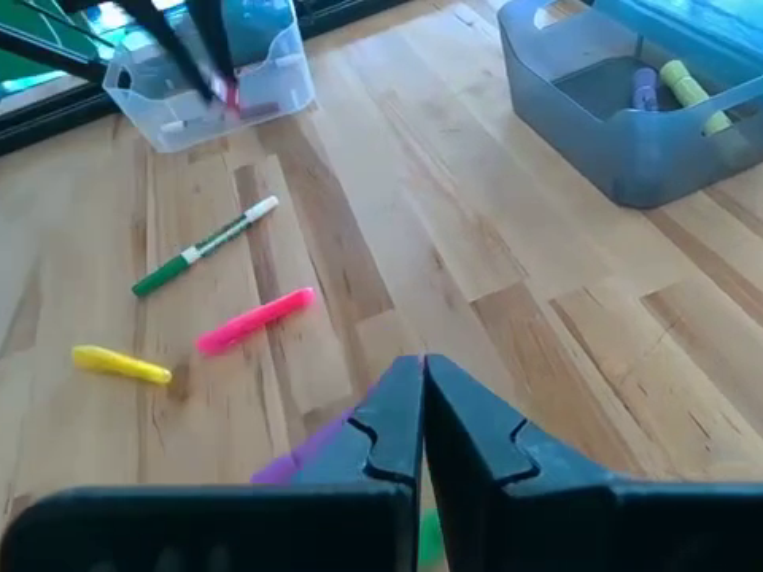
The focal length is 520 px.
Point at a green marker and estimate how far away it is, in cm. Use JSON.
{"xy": [228, 232], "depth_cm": 42.6}
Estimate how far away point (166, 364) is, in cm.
35.7
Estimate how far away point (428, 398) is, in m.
0.087
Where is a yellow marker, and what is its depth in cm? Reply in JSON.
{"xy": [97, 358], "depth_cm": 36.2}
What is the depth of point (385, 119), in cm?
48.9
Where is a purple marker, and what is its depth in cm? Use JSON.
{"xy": [644, 78], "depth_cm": 40.7}
